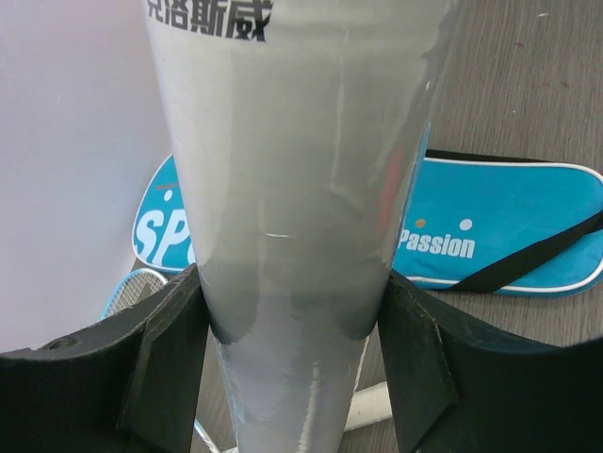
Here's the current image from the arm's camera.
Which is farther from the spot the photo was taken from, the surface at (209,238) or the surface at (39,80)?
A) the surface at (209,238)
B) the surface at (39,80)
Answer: B
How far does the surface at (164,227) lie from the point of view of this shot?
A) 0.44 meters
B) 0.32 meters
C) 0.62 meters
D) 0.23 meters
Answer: C
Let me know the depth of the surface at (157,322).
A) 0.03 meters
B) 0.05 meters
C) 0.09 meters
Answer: C
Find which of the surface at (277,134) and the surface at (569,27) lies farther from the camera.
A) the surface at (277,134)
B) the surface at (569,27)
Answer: B
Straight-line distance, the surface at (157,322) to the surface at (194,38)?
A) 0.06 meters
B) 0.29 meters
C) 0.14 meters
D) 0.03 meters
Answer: A
